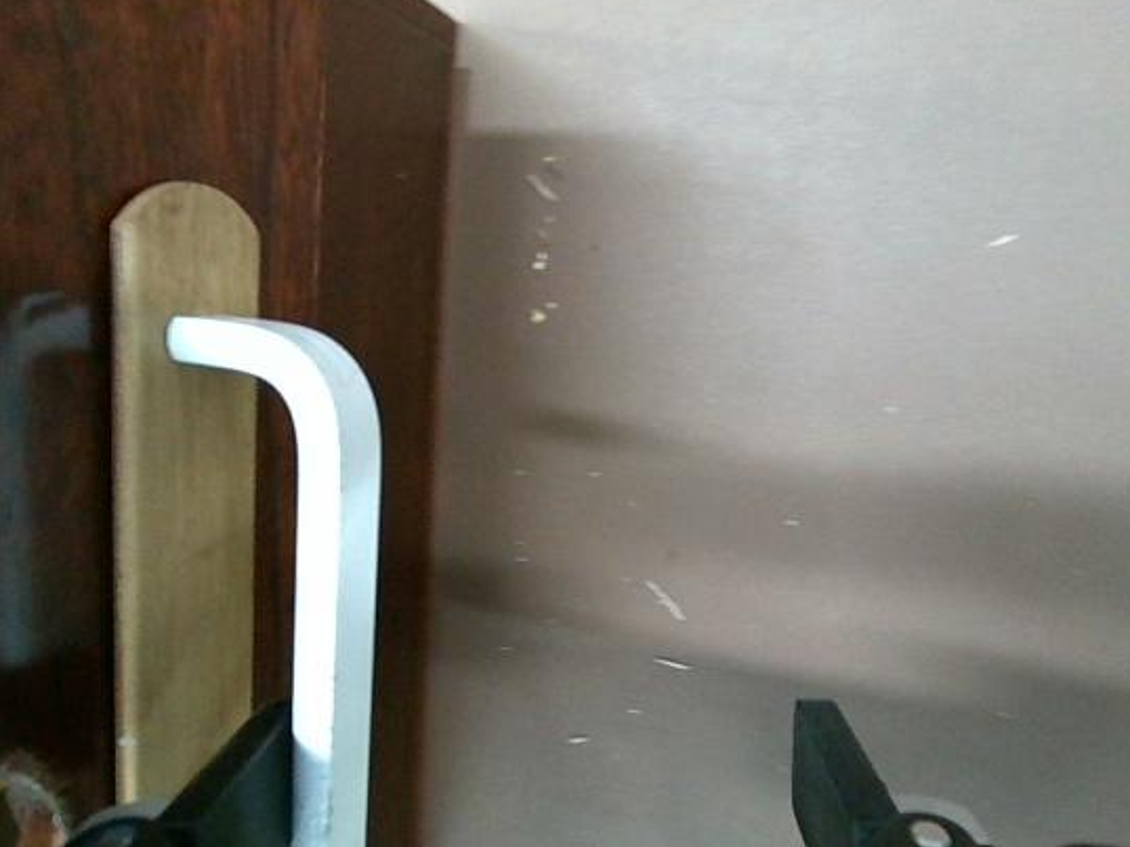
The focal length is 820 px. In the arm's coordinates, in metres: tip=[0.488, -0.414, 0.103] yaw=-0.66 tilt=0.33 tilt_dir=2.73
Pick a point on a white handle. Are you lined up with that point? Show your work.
White handle: at (320, 383)
Going straight down, the gripper lands at: (683, 552)
Error right in the picture: about -0.023 m
Error up in the picture: about 0.073 m
Picture right, in the arm's axes = (cos(yaw), sin(yaw)) = (cos(-0.66), sin(-0.66)) = (0.790, -0.613)
Picture up, in the arm's axes = (-sin(yaw), cos(yaw)) = (0.613, 0.790)
Move = error right * picture right + error up * picture up = -0.023 * (0.790, -0.613) + 0.073 * (0.613, 0.790) = (0.027, 0.072) m
Target = tip + move = (0.488, -0.414) + (0.027, 0.072) = (0.515, -0.342) m
Distance to move = sqrt(0.027^2 + 0.072^2) = 0.077 m
Lined up (within 0.02 m)? 0.077 >= 0.02, so no
